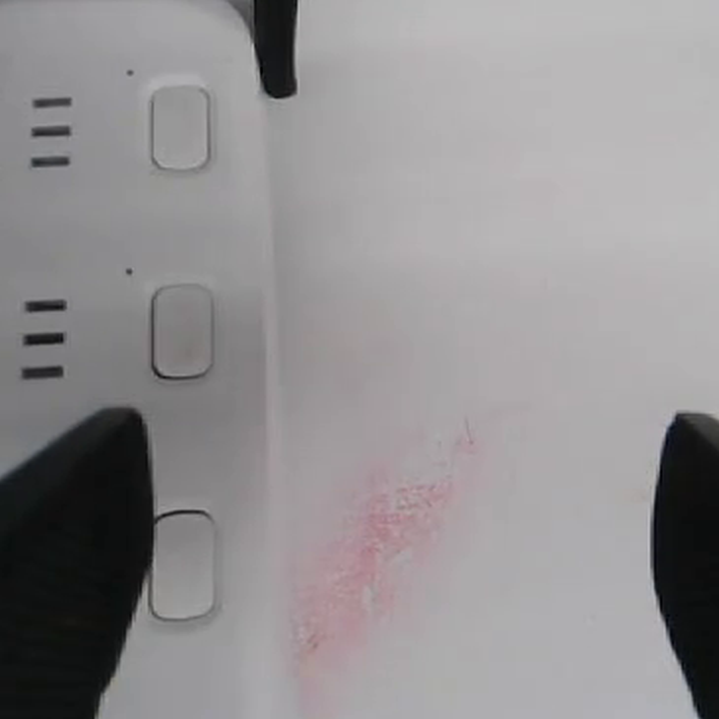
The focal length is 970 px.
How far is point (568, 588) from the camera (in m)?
0.206
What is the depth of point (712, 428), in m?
0.112
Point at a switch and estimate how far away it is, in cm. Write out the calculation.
Location: (180, 562)
Edges: (183, 511), (183, 621)
Apparent size = 621 - 511 = 110 px
Physical size ≈ 1.9 cm
Depth = focal length · physical size / apparent size = 970 · 1.9 / 110 = 16.8 cm
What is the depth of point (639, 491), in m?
0.212
